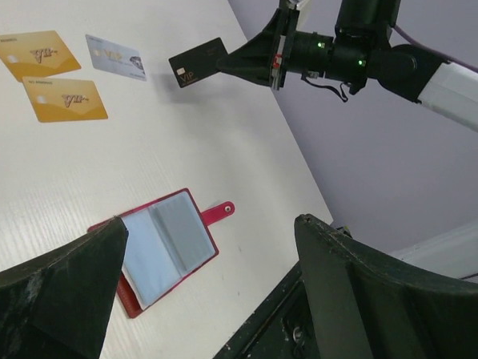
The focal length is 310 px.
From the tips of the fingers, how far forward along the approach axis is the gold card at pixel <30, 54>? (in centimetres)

25.0 centimetres

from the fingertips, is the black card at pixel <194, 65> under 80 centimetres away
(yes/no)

yes

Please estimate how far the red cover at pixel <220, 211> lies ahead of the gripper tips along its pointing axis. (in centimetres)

18.4 centimetres

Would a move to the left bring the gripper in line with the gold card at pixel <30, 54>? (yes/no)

yes

